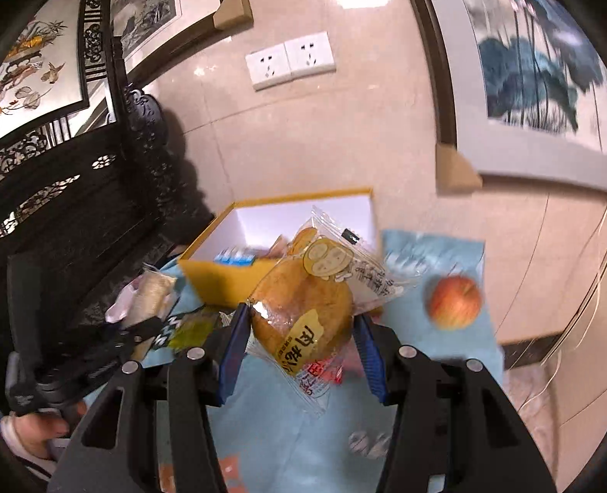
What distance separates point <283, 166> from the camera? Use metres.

about 0.490 m

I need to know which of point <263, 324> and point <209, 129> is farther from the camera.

point <209, 129>

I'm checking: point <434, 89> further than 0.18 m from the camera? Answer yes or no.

yes

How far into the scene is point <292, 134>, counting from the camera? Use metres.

about 0.444 m

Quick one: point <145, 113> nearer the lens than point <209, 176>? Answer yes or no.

yes

